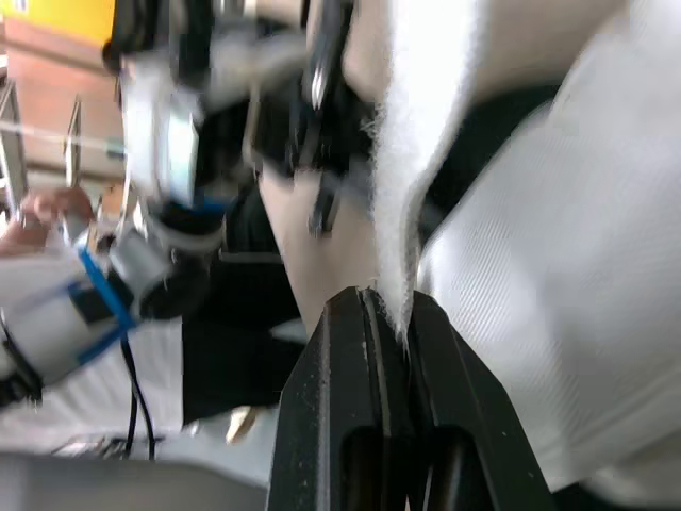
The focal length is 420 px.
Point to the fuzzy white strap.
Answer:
(396, 213)

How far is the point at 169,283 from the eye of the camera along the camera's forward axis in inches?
12.82

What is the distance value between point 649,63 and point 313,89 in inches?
4.51

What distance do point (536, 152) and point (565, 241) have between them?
0.04m

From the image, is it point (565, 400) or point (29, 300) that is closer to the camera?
point (565, 400)

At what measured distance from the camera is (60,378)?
31.1 centimetres

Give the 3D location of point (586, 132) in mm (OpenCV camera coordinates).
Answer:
(84, -42, 140)

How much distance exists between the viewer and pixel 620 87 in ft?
0.43

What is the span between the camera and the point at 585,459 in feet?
0.39

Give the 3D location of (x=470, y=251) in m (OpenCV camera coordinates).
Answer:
(0.055, -0.002, 0.175)

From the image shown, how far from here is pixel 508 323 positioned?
15.3 centimetres

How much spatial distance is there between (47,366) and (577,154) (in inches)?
13.98

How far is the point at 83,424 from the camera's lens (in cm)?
66.7

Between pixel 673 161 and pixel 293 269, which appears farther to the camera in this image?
pixel 293 269

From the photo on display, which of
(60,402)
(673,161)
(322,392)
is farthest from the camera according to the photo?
(60,402)

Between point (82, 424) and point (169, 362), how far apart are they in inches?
6.22

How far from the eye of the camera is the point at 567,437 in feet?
0.41

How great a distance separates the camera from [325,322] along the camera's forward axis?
0.07 m
